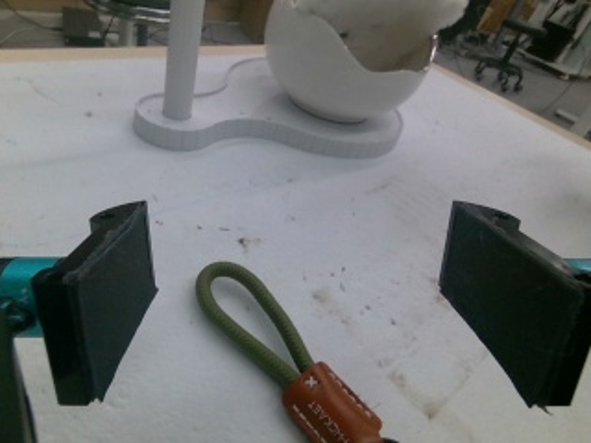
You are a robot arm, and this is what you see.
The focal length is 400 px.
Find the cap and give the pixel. I can't find the cap in this picture.
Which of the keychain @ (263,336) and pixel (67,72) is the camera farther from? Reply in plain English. It's pixel (67,72).
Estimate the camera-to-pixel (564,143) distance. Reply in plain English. Approximately 0.512 metres.
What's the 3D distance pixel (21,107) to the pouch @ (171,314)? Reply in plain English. I can't spot any pouch.
